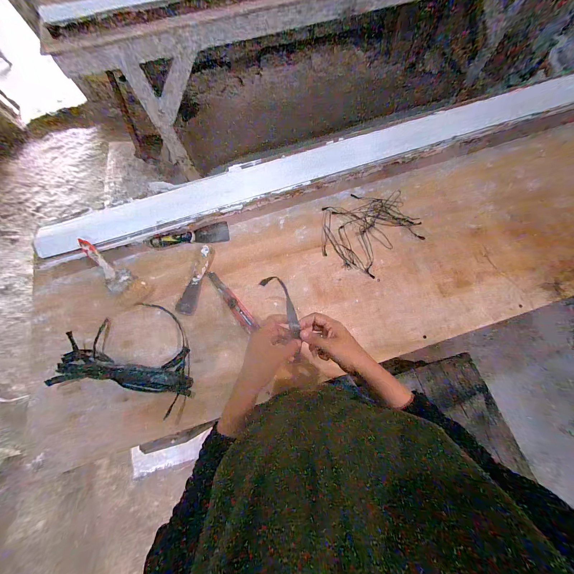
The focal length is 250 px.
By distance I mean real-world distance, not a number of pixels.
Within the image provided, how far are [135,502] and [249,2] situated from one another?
214.7 cm

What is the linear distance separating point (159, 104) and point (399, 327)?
138.2cm

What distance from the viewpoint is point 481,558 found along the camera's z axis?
0.24m

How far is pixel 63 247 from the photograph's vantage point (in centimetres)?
57.4

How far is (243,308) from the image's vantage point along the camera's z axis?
573 mm

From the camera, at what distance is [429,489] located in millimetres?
292

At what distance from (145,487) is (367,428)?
52.04 inches

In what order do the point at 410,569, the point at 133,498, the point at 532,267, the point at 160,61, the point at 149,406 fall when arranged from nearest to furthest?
the point at 410,569 → the point at 149,406 → the point at 532,267 → the point at 160,61 → the point at 133,498

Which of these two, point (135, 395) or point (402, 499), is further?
point (135, 395)

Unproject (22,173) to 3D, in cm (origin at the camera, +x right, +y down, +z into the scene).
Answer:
(-185.5, -79.8, 174.0)

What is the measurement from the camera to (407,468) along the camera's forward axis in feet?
1.03

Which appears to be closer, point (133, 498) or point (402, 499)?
point (402, 499)

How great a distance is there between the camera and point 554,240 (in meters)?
0.61

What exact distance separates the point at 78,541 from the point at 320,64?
2514 millimetres

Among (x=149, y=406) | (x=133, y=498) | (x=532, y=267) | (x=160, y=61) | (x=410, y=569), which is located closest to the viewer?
(x=410, y=569)

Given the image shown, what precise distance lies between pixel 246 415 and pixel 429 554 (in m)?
0.25

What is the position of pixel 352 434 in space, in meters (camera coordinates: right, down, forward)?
(0.094, 0.210, 0.353)

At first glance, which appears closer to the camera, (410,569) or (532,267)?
(410,569)

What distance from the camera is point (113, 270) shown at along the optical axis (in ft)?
1.89

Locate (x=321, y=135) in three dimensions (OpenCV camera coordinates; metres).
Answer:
(0.203, -0.880, 1.442)

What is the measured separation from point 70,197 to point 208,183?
164.4 cm

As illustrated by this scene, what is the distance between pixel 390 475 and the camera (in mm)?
317

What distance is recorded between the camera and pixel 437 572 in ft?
0.83
